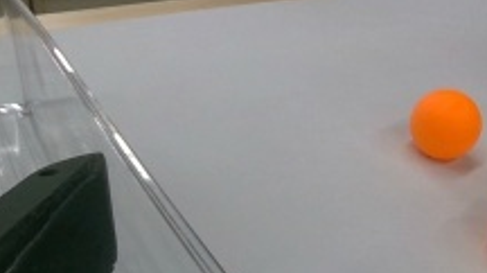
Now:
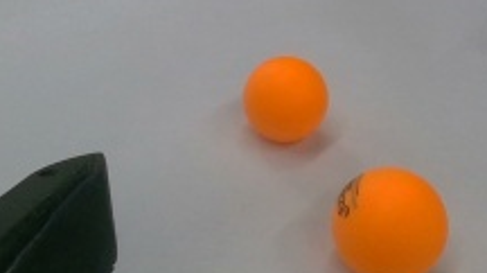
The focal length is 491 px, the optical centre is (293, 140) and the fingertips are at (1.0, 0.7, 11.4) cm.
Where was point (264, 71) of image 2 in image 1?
[431, 98]
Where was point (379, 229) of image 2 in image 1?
out of view
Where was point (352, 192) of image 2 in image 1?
out of view
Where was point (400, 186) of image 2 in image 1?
out of view
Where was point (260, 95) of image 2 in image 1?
[426, 118]
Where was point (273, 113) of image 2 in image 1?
[436, 134]
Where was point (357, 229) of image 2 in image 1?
out of view
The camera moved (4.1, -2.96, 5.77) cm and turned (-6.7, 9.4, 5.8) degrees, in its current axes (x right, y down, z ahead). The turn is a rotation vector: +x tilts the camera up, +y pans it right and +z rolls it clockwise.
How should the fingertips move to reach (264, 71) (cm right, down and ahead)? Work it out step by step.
Same point in image 1: (431, 98)
Lens distortion: small
Corrected for the turn = (431, 98) rotated by (6.7, -9.4, -5.8) degrees = (341, 32)
Parallax in x = 341 - 264 = 77 px
Pixels from centre = 341 - 293 = 48 px
Depth = (focal length * move right - pixels from centre * move ahead) / parallax = (491 * 4.1 - 48 * 5.77) / 77 = (2013.1 - 276.96) / 77 = 1736.14 / 77 = 22.5 cm
Right of the camera = (x - centre x) * depth / focal length = (264 - 293) * 22.5 / 491 = -1.3 cm
Down from the camera = (y - centre y) * depth / focal length = (71 - 140) * 22.5 / 491 = -3.2 cm
From the fingertips = (right, down, depth) - fingertips = (-1.3, -3.2, 22.5) - (1.0, 0.7, 11.4) = (-2.3, -3.9, 11.1) cm
Is that point where the fingertips would close? no
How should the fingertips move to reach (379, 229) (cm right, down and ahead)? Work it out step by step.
Same point in image 1: out of view, so can't triangulate
Estimated depth: about 15.4 cm
Right of the camera = (x - centre x) * depth / focal length = (379 - 293) * 15.4 / 491 = 2.7 cm
Down from the camera = (y - centre y) * depth / focal length = (229 - 140) * 15.4 / 491 = 2.8 cm
From the fingertips = (right, down, depth) - fingertips = (2.7, 2.8, 15.4) - (1.0, 0.7, 11.4) = (1.7, 2.1, 4.0) cm
Is that point where the fingertips would close? no
